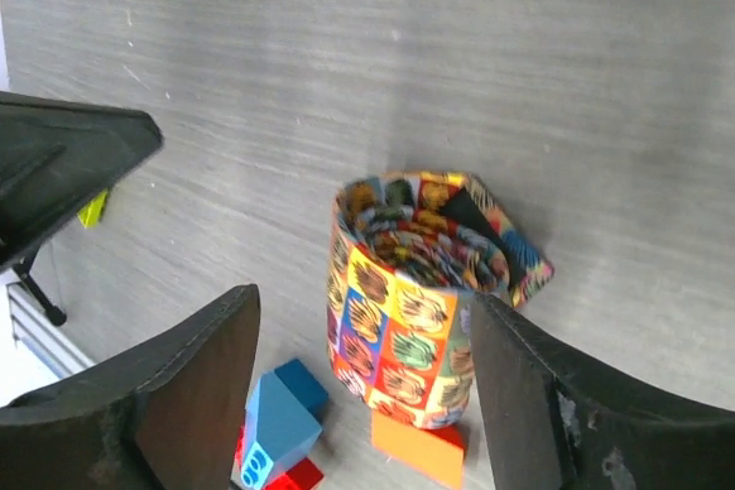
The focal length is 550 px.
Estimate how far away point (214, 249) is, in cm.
37.9
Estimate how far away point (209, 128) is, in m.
0.353
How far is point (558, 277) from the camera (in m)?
0.225
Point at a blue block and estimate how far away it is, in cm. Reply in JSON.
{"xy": [292, 373], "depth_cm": 33.5}
